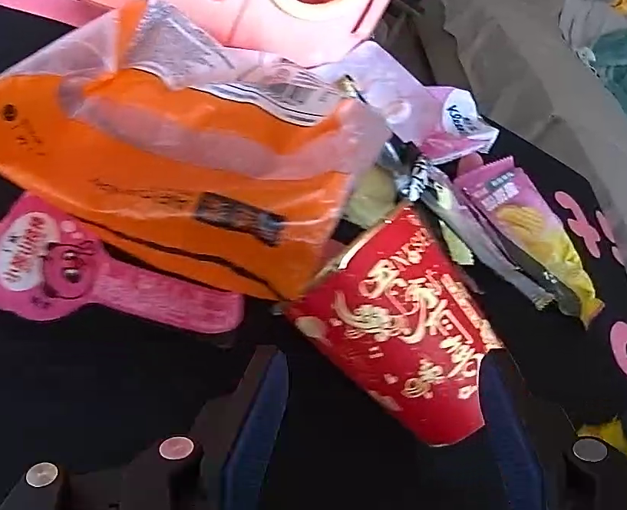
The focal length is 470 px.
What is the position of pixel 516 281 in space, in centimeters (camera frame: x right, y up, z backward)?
(12.2, -1.7, -26.7)

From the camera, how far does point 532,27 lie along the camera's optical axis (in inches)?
55.53

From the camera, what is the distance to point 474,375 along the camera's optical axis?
16.1cm

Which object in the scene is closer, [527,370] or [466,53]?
[527,370]

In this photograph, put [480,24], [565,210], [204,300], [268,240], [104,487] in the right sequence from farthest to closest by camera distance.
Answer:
[480,24] → [565,210] → [204,300] → [268,240] → [104,487]

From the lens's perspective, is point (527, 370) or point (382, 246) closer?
point (382, 246)

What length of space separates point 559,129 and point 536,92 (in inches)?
6.58

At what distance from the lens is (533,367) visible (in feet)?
0.821

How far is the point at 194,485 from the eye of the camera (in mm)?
75

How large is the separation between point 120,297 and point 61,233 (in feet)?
0.111

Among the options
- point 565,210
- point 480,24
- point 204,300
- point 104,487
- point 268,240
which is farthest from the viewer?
point 480,24

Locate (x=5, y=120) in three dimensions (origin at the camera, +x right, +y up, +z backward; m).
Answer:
(-0.118, 0.047, -0.145)

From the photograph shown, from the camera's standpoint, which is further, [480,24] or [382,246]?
[480,24]

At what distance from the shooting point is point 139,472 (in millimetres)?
74

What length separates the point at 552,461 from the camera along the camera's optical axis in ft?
0.235

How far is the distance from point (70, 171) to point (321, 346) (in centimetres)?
11.1

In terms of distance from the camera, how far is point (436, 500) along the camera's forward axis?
0.178 metres

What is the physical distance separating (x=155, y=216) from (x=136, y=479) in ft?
0.280

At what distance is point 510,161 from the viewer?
1.025 ft

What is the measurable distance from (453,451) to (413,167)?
0.136 m

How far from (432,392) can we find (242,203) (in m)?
0.093

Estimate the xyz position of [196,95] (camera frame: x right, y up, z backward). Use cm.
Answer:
(-4.6, 6.0, -17.0)

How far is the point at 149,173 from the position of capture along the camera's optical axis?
15.2cm
